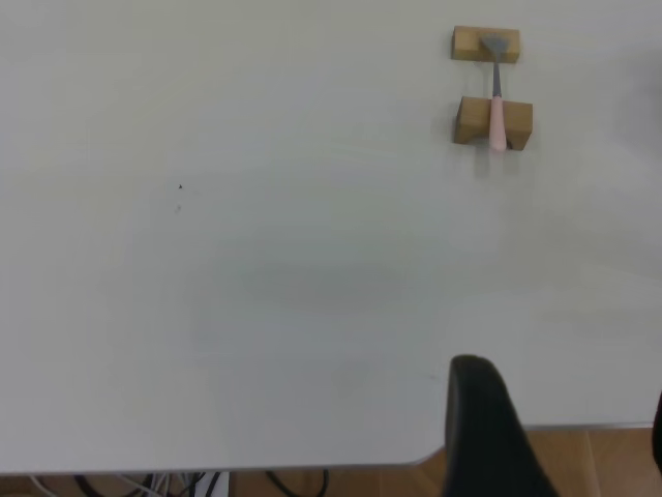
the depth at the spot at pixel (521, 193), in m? 0.517 m.
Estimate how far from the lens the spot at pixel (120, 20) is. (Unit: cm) That's 60.7 cm.
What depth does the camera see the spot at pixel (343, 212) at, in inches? I'd say 20.1 in.
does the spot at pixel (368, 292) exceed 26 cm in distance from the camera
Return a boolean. true
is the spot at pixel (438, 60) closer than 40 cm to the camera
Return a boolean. false
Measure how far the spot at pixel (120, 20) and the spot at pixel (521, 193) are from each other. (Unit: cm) ~40.5 cm
